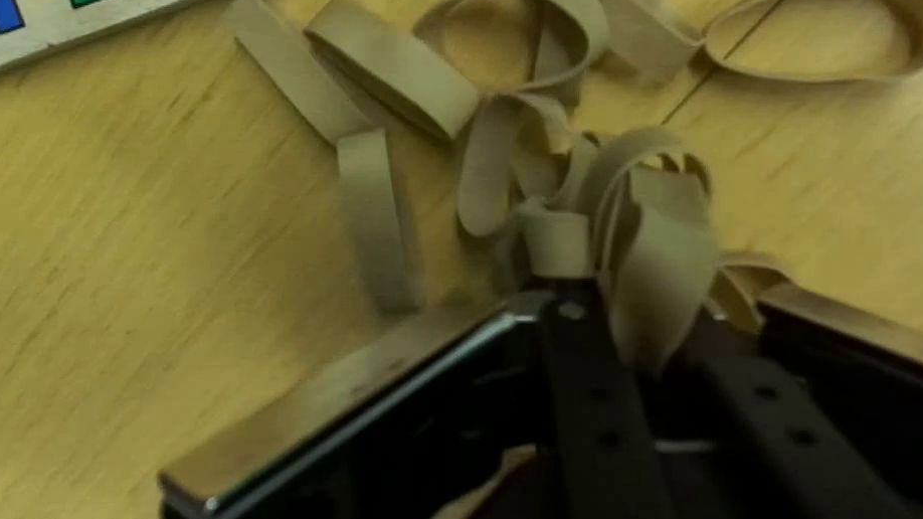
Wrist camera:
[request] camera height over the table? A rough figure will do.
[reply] It's 21 cm up.
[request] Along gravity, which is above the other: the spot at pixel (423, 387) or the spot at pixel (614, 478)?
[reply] The spot at pixel (614, 478) is higher.
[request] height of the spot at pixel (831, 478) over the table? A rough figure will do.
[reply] It's 13 cm up.
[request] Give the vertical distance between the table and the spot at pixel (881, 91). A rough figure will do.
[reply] It's 0 cm up.
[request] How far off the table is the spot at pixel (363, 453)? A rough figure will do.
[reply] It's 12 cm up.
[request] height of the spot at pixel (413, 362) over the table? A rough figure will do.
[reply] It's 11 cm up.
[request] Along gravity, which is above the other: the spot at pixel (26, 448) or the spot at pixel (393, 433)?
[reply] It's the spot at pixel (393, 433).
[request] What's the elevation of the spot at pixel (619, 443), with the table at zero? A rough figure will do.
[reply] Its height is 13 cm.
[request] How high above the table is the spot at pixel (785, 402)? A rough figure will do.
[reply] It's 11 cm up.
